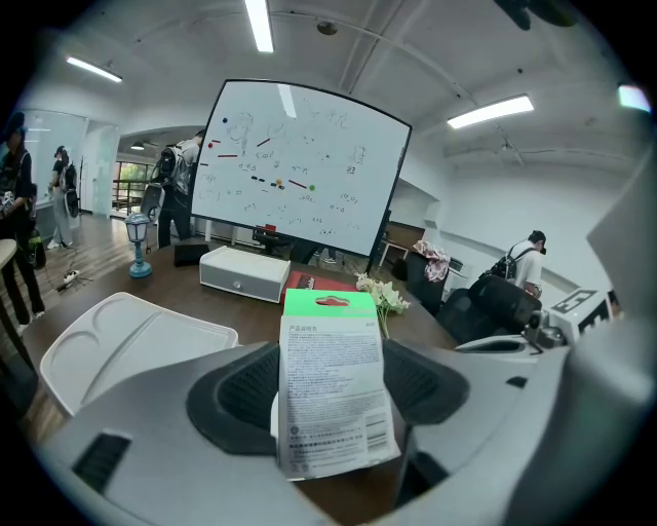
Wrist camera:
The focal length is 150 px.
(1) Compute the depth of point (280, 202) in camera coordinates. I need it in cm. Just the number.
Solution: 80.5
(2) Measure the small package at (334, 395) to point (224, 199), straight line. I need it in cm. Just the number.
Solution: 103.1
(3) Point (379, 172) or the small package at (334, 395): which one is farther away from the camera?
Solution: point (379, 172)
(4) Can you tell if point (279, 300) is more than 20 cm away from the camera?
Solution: yes
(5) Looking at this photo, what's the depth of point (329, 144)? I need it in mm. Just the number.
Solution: 722
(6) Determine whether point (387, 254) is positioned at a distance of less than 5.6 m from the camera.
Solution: yes
